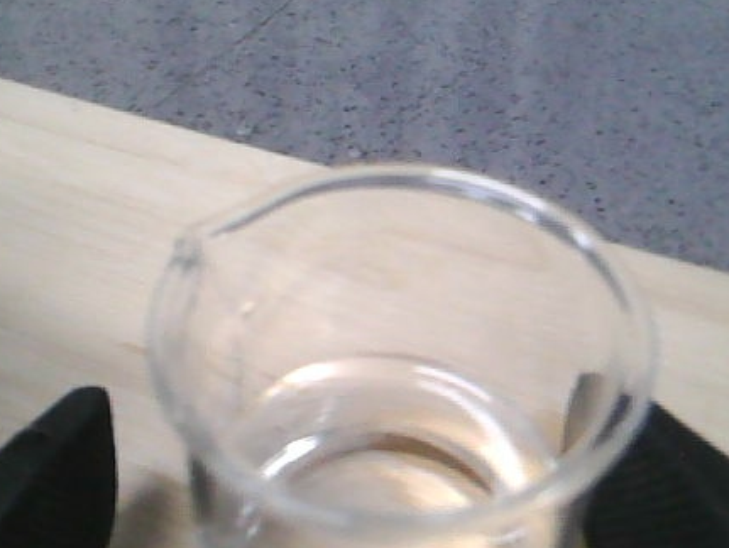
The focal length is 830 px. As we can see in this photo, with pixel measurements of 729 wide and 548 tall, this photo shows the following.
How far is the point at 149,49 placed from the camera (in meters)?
0.294

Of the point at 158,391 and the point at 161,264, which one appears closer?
the point at 158,391

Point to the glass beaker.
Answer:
[396, 405]

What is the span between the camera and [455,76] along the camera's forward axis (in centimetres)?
28.5

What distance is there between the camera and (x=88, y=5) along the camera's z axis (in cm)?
32.0

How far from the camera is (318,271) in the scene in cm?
11.1

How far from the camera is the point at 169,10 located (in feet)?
1.049

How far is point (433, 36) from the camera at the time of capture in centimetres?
30.9

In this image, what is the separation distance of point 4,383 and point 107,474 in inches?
2.15

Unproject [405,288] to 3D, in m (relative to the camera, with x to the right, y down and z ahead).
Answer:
(0.006, 0.002, 0.118)

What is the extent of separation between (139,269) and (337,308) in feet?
0.259

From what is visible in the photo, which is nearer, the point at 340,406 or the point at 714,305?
the point at 340,406

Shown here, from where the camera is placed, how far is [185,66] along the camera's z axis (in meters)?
0.284

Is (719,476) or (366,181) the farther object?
(366,181)

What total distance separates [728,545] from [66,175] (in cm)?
16.9

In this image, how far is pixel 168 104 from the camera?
265mm

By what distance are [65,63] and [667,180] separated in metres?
0.201

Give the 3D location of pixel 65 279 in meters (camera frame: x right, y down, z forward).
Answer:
(-0.062, 0.001, 0.173)
